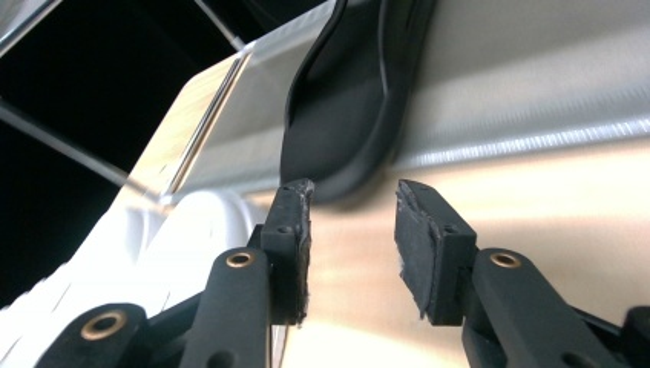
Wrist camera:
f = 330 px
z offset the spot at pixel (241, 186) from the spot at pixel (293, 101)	4.5 cm.
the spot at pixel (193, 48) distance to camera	148.9 cm.
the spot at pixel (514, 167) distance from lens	16.8 cm.
